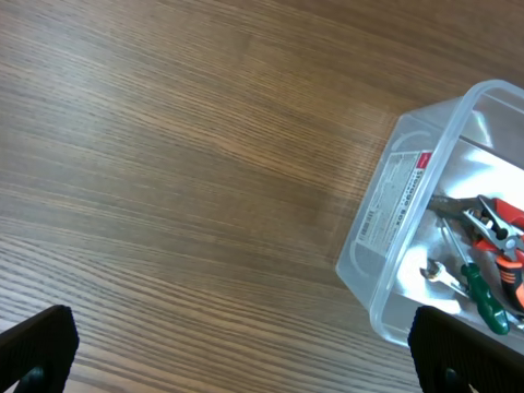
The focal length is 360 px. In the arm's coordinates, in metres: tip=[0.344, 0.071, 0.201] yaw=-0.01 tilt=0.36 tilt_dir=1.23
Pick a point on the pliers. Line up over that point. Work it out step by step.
Pliers: pixel (519, 246)
Where the gripper would land: (215, 206)
Offset right in the image ≈ 0.288 m
Offset up in the image ≈ -0.039 m
Image right, in the arm's axes = (cos(yaw), sin(yaw)) = (cos(-0.01), sin(-0.01)) = (1.000, -0.010)
Image up, in the arm's axes = (-sin(yaw), cos(yaw)) = (0.010, 1.000)
Move = offset right × image right + offset up × image up = 0.288 × (1.000, -0.010) + (-0.039) × (0.010, 1.000) = (0.288, -0.042) m
New position = tip + move = (0.344, 0.071) + (0.288, -0.042) = (0.632, 0.029) m
Distance to move = √(0.288² + (-0.042)²) = 0.291 m
Lined up already (within 0.02 m)? 0.291 ≥ 0.02, so no
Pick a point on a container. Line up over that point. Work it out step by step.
Container: pixel (390, 207)
Where the gripper would land: (215, 206)
Offset right in the image ≈ 0.128 m
Offset up in the image ≈ 0.006 m
Image right, in the arm's axes = (cos(yaw), sin(yaw)) = (cos(-0.01), sin(-0.01)) = (1.000, -0.010)
Image up, in the arm's axes = (-sin(yaw), cos(yaw)) = (0.010, 1.000)
Move = offset right × image right + offset up × image up = 0.128 × (1.000, -0.010) + 0.006 × (0.010, 1.000) = (0.128, 0.005) m
New position = tip + move = (0.344, 0.071) + (0.128, 0.005) = (0.472, 0.076) m
Distance to move = √(0.128² + 0.005²) = 0.128 m
Lined up already (within 0.02 m)? 0.128 ≥ 0.02, so no
